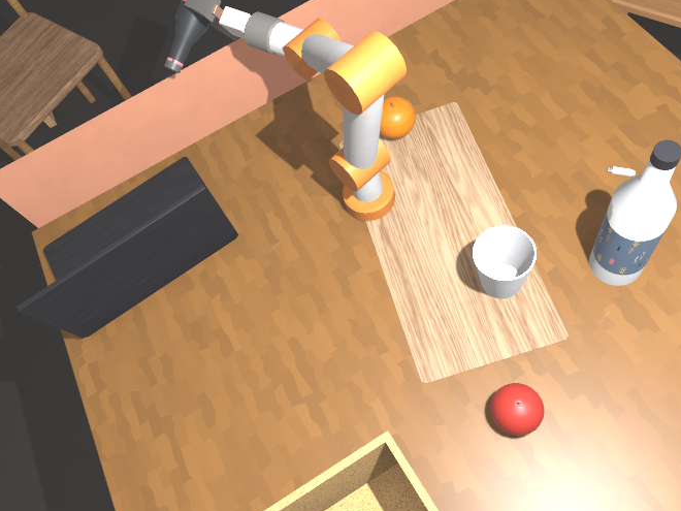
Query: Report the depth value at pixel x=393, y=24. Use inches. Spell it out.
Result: Fifty-four inches
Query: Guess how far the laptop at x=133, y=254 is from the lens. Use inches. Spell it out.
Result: Thirty-nine inches
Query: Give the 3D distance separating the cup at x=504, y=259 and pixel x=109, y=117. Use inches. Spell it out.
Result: Thirty inches
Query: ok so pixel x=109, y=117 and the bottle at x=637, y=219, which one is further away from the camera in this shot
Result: Pixel x=109, y=117
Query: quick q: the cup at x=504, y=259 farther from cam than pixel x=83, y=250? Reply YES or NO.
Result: NO
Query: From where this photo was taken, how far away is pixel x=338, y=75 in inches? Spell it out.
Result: Twenty-nine inches
